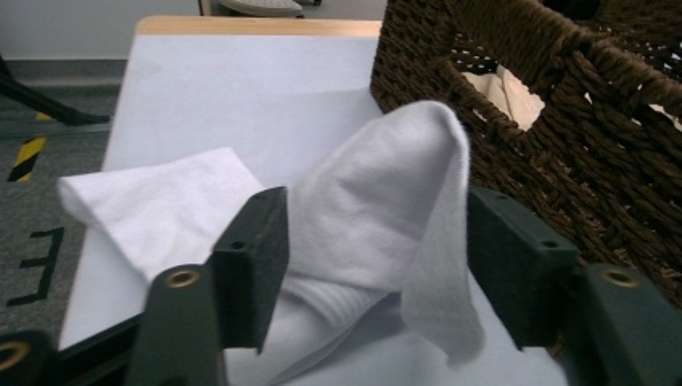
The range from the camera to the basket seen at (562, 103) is 14 centimetres.
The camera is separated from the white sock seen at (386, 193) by 12 centimetres.
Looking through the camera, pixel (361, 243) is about 13 centimetres away.
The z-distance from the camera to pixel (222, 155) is 24 centimetres.
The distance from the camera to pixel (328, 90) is 31 centimetres.
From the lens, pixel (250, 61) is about 33 centimetres away.
